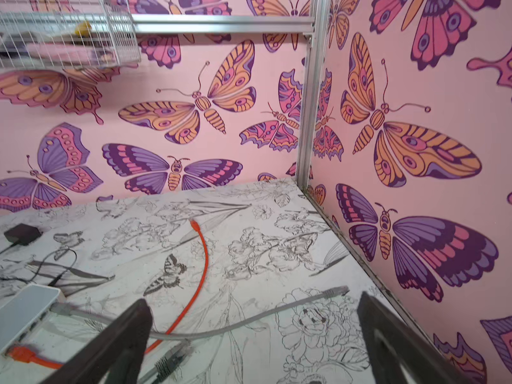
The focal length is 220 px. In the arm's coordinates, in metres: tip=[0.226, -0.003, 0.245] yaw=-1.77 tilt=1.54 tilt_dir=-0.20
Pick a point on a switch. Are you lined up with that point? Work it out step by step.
Switch: pixel (2, 325)
Where the gripper would land if it went straight down: below the image
Gap right in the image ≈ -0.369 m
Gap up in the image ≈ 0.129 m
Image right, in the arm's axes = (cos(yaw), sin(yaw)) = (cos(-1.77), sin(-1.77)) = (-0.198, -0.980)
Image up, in the arm's axes = (-sin(yaw), cos(yaw)) = (0.980, -0.198)
Move = gap right * image right + gap up * image up = -0.369 * (-0.198, -0.980) + 0.129 * (0.980, -0.198) = (0.199, 0.336) m
New position = tip + move = (0.226, -0.003) + (0.199, 0.336) = (0.425, 0.333) m
Distance to move = sqrt(0.199^2 + 0.336^2) = 0.391 m
Lined up (within 0.02 m)? 0.391 >= 0.02, so no
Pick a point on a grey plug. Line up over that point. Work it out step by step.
Grey plug: pixel (62, 307)
Where the gripper would land if it went straight down: below the image
Gap right in the image ≈ -0.312 m
Gap up in the image ≈ 0.160 m
Image right, in the arm's axes = (cos(yaw), sin(yaw)) = (cos(-1.77), sin(-1.77)) = (-0.198, -0.980)
Image up, in the arm's axes = (-sin(yaw), cos(yaw)) = (0.980, -0.198)
Move = gap right * image right + gap up * image up = -0.312 * (-0.198, -0.980) + 0.160 * (0.980, -0.198) = (0.219, 0.274) m
New position = tip + move = (0.226, -0.003) + (0.219, 0.274) = (0.445, 0.271) m
Distance to move = sqrt(0.219^2 + 0.274^2) = 0.351 m
Lined up before the move (within 0.02 m)? 0.351 >= 0.02, so no
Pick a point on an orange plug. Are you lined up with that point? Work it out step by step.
Orange plug: pixel (23, 354)
Where the gripper would land if it went straight down: below the image
Gap right in the image ≈ -0.318 m
Gap up in the image ≈ 0.099 m
Image right, in the arm's axes = (cos(yaw), sin(yaw)) = (cos(-1.77), sin(-1.77)) = (-0.198, -0.980)
Image up, in the arm's axes = (-sin(yaw), cos(yaw)) = (0.980, -0.198)
Move = gap right * image right + gap up * image up = -0.318 * (-0.198, -0.980) + 0.099 * (0.980, -0.198) = (0.160, 0.292) m
New position = tip + move = (0.226, -0.003) + (0.160, 0.292) = (0.386, 0.289) m
Distance to move = sqrt(0.160^2 + 0.292^2) = 0.333 m
Lined up (within 0.02 m)? 0.333 >= 0.02, so no
